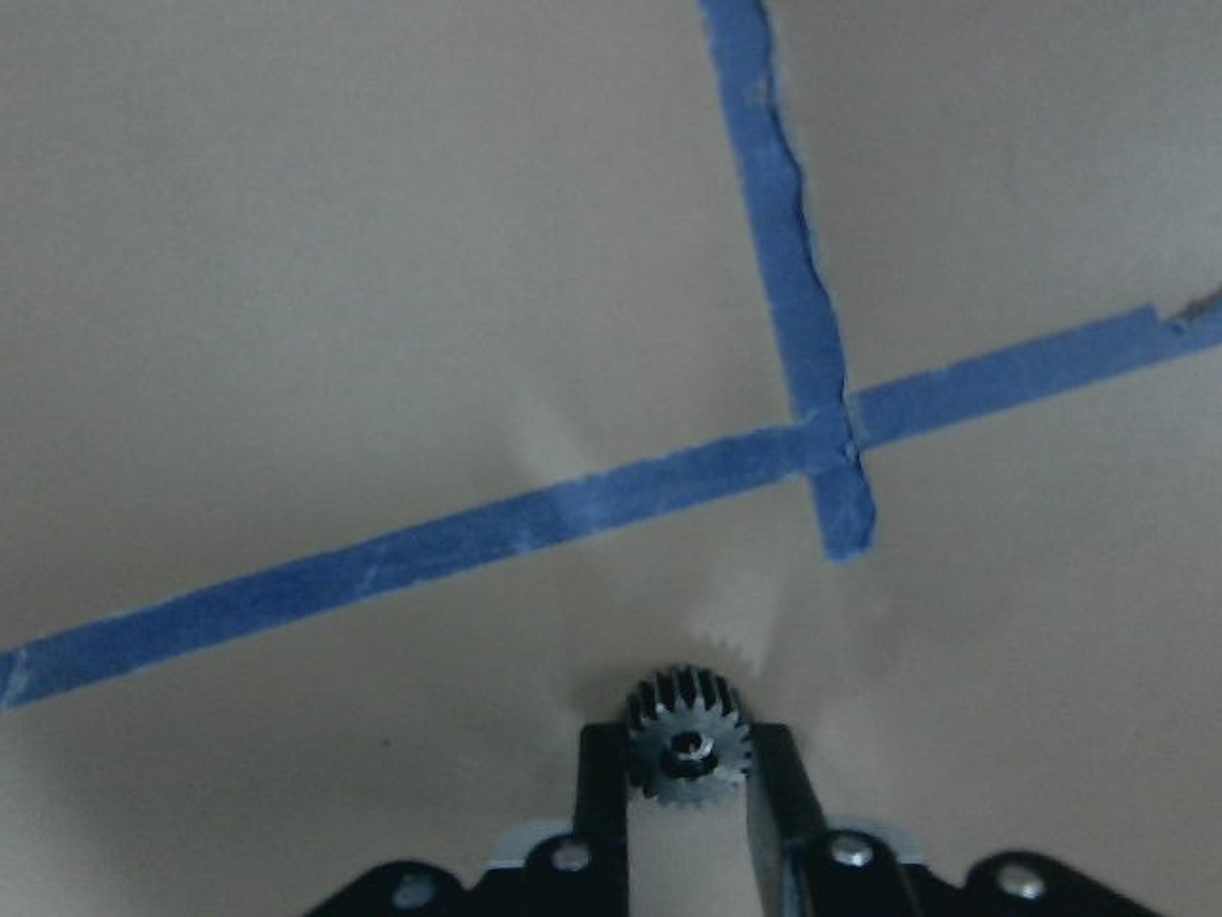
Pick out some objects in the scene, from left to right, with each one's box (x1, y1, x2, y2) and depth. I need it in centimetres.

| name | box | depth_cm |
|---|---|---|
| blue tape | [0, 428, 842, 711] | 14.6 |
| blue tape | [701, 0, 874, 562] | 12.6 |
| blue tape | [850, 300, 1222, 449] | 14.3 |

